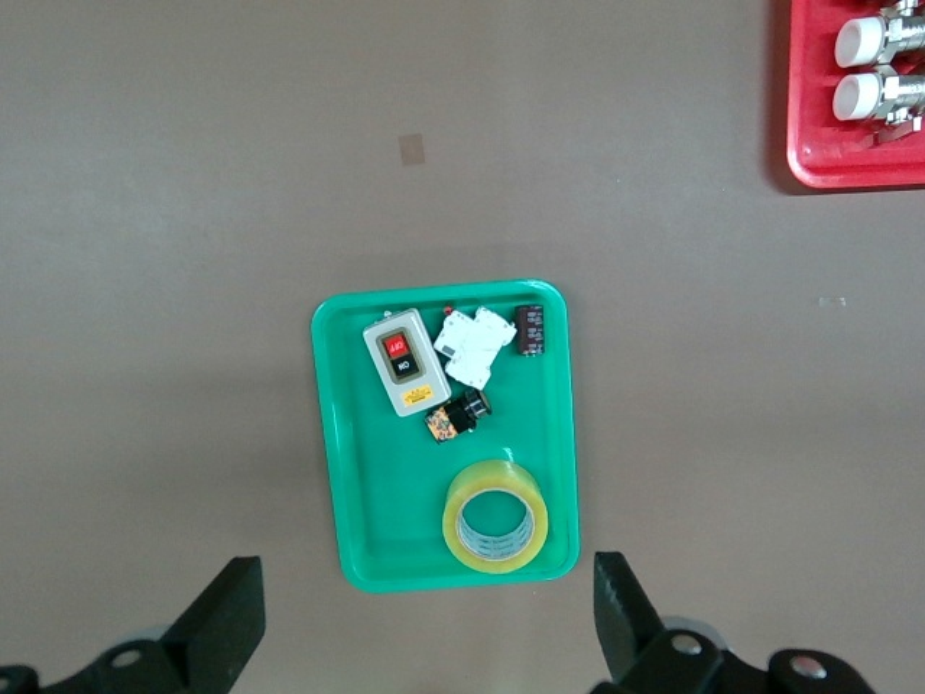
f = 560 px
Answer with the object that is smaller in real life, the tape or the green tray at pixel (393, 473).

The tape.

In the wrist camera image, does the green tray at pixel (393, 473) need to be moved right or left to be at the red tray at pixel (830, 152)?

Right.

Pick the red tray at pixel (830, 152) as your reference: is the tape to the left or to the right in the frame?

Left.

In image coordinates, must the red tray at pixel (830, 152) move up or down to reach the green tray at pixel (393, 473)?

Down.

On the screen, to get to the tape, which vertical direction does the red tray at pixel (830, 152) need to take?

Down.

